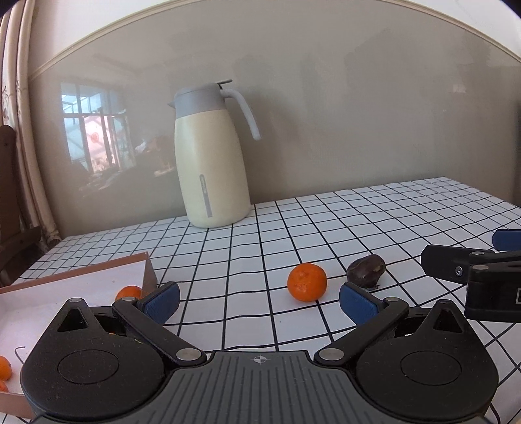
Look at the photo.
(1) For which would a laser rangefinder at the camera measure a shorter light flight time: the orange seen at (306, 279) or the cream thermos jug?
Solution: the orange
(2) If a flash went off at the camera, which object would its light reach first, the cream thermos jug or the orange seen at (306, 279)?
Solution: the orange
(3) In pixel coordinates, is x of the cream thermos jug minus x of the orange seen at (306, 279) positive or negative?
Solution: negative
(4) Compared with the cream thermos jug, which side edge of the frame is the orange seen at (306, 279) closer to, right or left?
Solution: right
